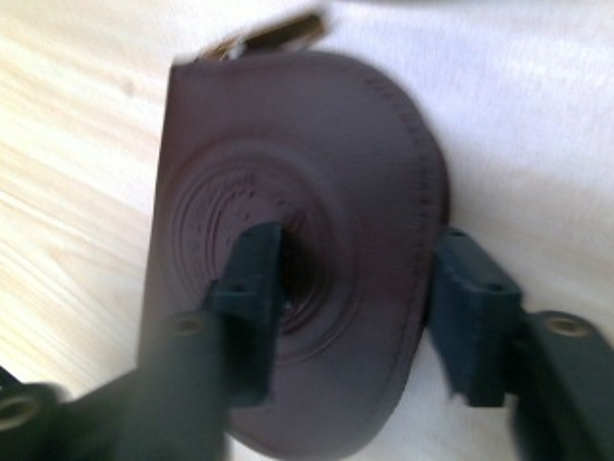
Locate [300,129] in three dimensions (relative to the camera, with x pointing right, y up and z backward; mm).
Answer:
(-1, 21, -88)

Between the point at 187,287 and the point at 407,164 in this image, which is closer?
the point at 407,164

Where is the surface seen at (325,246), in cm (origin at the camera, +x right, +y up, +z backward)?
(0.4, -0.3, -8.9)

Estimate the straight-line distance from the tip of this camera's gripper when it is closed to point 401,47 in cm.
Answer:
6.0

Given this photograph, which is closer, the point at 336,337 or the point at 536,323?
the point at 536,323

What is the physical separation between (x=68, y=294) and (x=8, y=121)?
83 mm

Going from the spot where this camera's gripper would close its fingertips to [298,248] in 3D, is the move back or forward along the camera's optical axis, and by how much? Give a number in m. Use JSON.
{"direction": "back", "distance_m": 0.020}

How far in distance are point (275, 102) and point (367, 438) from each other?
0.077 m

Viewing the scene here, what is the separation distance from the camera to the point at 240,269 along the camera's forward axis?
0.256 ft

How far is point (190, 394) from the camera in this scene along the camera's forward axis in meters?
0.055

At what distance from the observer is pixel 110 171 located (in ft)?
0.542

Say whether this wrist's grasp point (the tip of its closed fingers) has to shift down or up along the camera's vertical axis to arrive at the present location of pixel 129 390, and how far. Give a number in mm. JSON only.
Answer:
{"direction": "down", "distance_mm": 18}

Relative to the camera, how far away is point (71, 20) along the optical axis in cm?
16.5

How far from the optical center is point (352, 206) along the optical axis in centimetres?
8.6

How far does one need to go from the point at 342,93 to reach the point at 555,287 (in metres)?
0.073

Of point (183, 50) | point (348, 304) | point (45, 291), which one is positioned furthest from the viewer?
point (45, 291)

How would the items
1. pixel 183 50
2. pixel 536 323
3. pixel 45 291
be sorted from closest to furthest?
pixel 536 323
pixel 183 50
pixel 45 291

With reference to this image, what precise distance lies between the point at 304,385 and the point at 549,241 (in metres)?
0.071

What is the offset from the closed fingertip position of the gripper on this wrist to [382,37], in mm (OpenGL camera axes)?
(11, 61, -4)

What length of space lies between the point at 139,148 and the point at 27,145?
0.217 feet

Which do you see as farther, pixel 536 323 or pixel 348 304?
pixel 348 304

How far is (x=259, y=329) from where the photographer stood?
0.072 m

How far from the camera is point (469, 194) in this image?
11.2 centimetres

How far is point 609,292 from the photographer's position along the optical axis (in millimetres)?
101

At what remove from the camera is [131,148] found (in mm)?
160

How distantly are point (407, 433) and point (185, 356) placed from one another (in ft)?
0.298

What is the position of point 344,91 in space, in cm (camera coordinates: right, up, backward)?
(0.8, 2.8, -8.5)
